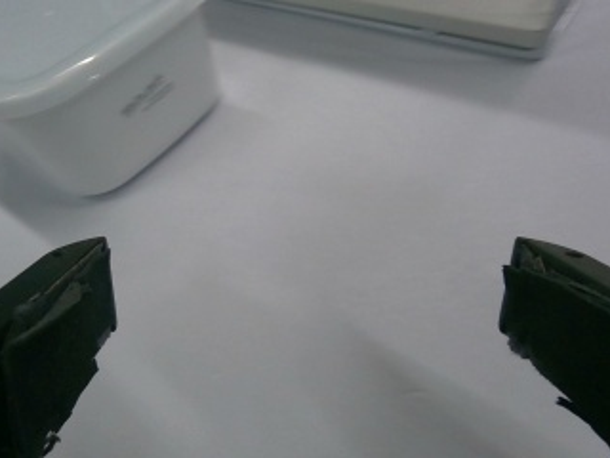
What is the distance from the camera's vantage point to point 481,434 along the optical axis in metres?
0.122

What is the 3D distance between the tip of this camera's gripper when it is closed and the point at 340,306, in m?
0.044

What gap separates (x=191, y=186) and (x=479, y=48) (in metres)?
0.168

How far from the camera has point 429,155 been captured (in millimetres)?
189

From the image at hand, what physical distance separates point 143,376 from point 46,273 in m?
0.084

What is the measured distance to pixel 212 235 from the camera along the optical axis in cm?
17.5

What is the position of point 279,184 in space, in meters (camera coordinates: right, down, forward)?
(-0.012, -0.020, 0.188)

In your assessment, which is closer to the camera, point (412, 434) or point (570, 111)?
point (412, 434)

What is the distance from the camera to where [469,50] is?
0.231 m

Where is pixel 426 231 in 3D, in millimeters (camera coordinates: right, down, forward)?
(46, 1, 165)

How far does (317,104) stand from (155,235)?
0.108m

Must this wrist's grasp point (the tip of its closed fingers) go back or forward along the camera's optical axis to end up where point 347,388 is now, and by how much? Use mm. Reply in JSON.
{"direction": "forward", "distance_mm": 20}

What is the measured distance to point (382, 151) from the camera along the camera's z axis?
19.3 cm

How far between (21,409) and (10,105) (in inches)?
5.05

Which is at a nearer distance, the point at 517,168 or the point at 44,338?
the point at 44,338

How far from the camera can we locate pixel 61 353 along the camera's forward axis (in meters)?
0.065

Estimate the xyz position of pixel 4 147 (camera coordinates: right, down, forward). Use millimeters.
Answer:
(-179, -48, 230)

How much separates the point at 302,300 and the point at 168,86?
115mm

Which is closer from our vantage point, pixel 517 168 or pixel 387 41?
pixel 517 168

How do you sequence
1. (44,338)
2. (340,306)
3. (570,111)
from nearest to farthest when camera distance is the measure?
(44,338) → (340,306) → (570,111)

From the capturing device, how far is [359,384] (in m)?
0.133

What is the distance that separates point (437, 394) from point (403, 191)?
82 mm

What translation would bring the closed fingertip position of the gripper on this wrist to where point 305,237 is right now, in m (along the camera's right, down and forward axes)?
(0.001, -0.005, 0.056)

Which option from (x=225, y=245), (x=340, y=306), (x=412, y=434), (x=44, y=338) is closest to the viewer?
(x=44, y=338)

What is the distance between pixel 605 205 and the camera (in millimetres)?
164

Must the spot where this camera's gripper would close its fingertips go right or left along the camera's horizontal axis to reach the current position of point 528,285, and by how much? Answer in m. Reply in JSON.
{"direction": "right", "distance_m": 0.043}

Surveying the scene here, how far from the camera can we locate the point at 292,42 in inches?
10.18
